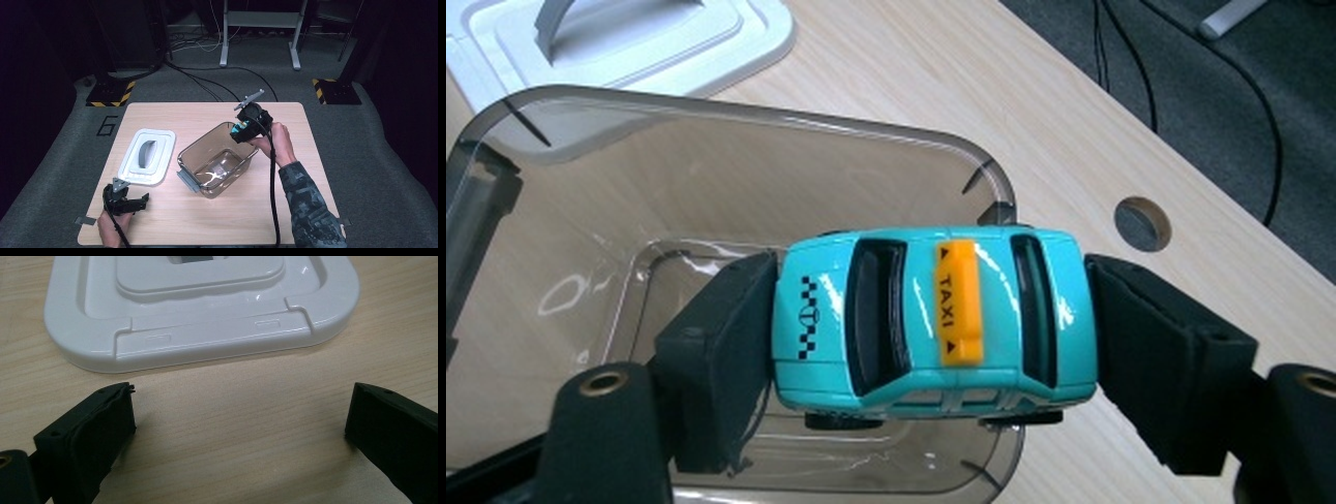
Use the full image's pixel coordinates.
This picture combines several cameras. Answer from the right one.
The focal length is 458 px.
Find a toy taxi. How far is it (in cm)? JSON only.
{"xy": [933, 313], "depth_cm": 7.8}
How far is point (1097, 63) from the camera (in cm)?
132.2
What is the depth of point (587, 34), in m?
0.355
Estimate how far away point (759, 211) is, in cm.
28.9
